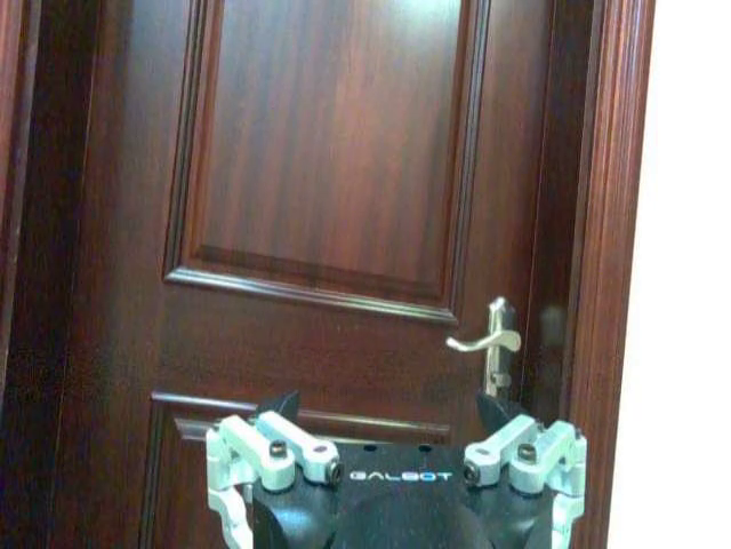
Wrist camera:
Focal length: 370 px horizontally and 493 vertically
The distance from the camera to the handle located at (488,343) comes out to 55.3 cm.
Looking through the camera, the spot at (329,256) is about 56.4 cm away.
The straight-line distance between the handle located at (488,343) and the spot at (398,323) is 13.7 cm.
